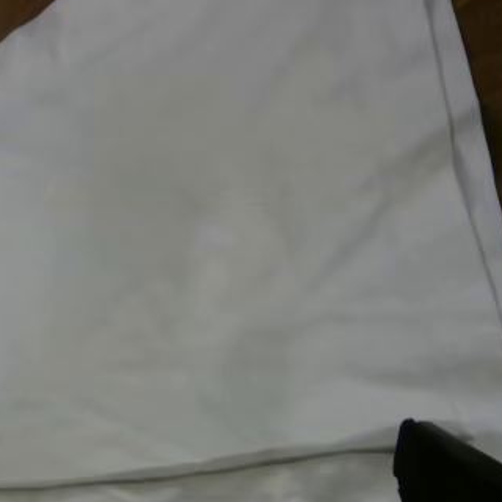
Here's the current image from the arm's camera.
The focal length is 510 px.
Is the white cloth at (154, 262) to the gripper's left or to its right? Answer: Left
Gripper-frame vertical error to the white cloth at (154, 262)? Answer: Down 3.6 cm
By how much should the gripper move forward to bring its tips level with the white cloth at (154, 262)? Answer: About 15.5 cm
